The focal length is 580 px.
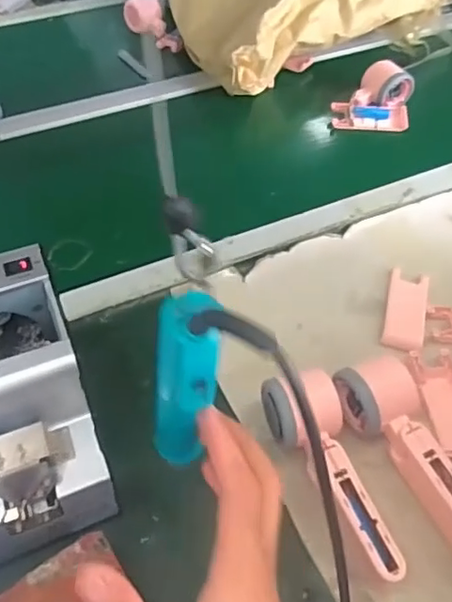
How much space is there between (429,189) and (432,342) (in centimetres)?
23.5

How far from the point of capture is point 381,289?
63.6 cm

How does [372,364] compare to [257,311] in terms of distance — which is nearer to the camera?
[372,364]

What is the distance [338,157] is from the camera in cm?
99.7

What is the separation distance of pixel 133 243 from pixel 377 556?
0.677 meters

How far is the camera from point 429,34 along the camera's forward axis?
0.971m

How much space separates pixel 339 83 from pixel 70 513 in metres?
0.781

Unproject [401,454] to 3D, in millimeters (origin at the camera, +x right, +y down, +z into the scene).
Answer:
(142, 123, 497)

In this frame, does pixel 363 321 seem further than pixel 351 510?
Yes

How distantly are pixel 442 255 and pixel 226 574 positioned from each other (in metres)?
0.476

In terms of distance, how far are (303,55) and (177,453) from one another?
2.265 ft

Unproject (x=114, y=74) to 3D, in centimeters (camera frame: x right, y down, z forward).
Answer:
(-23.1, -46.8, 114.4)

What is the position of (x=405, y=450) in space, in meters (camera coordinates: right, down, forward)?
(0.144, 0.119, 0.493)

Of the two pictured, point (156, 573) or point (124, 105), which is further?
point (124, 105)

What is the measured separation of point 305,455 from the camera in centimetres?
49.8

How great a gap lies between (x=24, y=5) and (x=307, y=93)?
556 millimetres

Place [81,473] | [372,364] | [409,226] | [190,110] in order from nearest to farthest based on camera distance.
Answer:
[81,473]
[372,364]
[409,226]
[190,110]

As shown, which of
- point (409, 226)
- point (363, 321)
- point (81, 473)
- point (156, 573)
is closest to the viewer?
point (81, 473)

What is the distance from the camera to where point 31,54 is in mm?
1272

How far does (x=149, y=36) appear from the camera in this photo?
3.226 ft

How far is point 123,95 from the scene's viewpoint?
33.97 inches

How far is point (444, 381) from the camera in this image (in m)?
0.565

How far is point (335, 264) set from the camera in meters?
0.652
